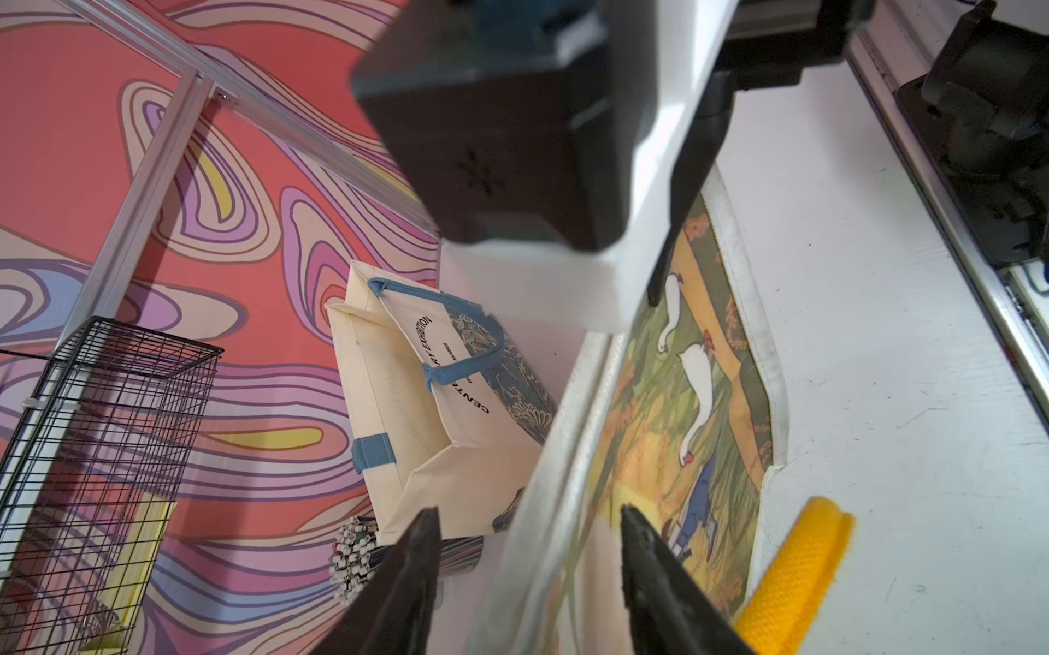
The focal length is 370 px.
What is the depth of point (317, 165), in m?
0.670
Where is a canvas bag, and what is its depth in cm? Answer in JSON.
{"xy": [449, 405], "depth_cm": 34.7}
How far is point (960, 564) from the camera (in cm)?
27.9
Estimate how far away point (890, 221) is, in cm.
36.1
